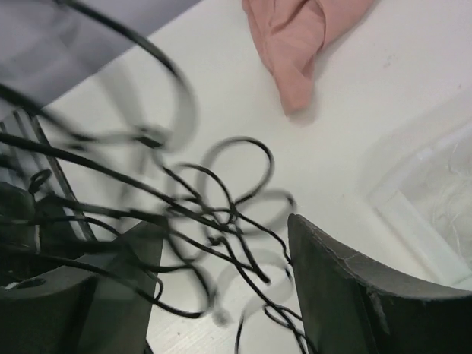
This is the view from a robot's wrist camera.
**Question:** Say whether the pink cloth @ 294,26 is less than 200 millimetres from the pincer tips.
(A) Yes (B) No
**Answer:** B

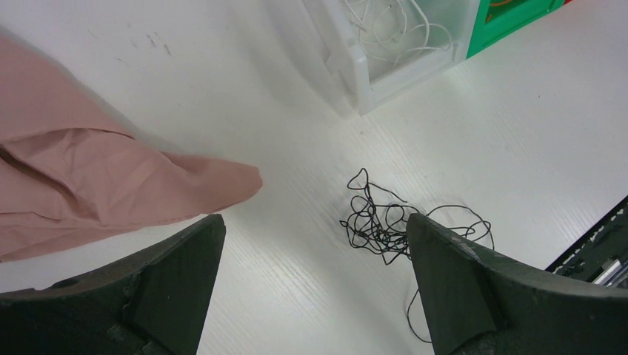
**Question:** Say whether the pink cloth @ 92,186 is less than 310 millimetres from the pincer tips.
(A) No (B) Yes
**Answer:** B

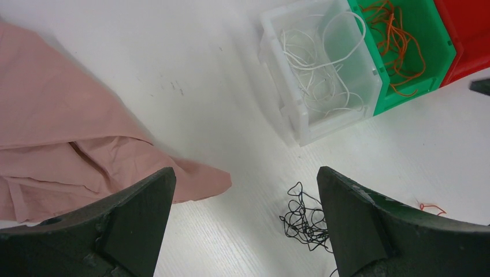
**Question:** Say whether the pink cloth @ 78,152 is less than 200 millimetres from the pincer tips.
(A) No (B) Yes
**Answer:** A

